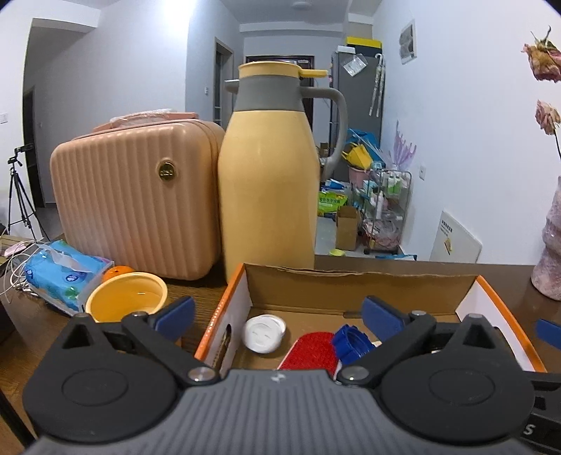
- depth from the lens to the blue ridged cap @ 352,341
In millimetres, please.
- 214 millimetres
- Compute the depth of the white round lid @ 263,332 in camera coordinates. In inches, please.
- 11.2 inches
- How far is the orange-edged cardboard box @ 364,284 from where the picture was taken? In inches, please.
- 12.1 inches
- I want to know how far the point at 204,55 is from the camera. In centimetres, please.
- 241.3 centimetres
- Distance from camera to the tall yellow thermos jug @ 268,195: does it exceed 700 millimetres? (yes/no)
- no
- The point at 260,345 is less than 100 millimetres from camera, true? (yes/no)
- no
